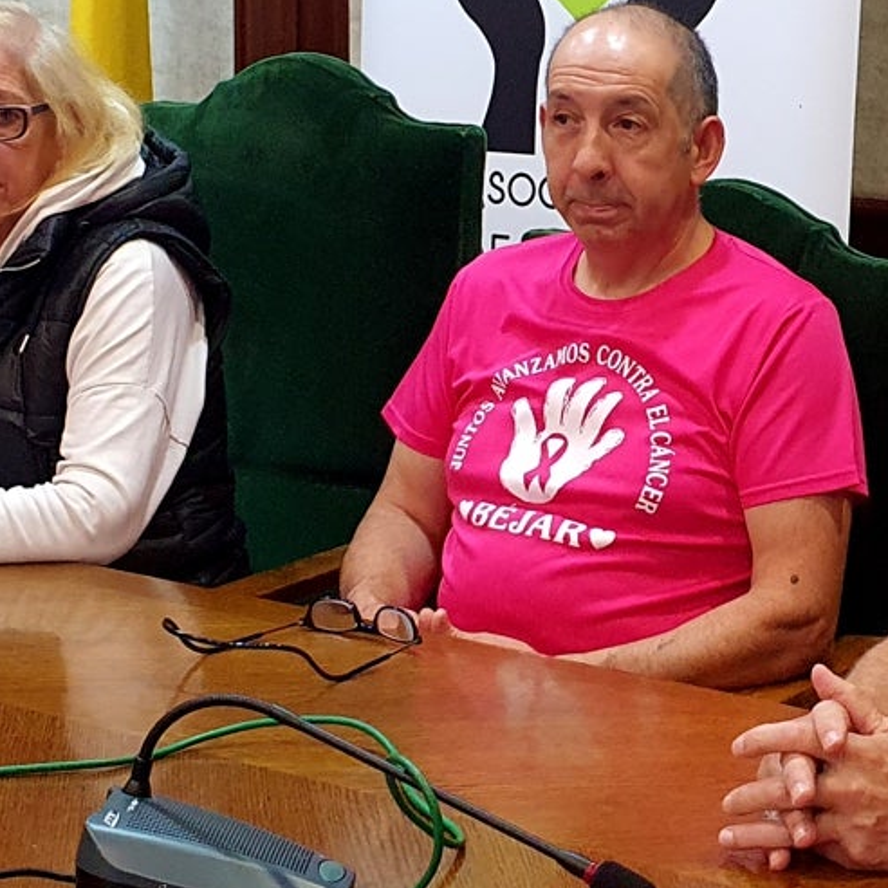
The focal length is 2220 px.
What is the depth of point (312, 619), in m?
1.910
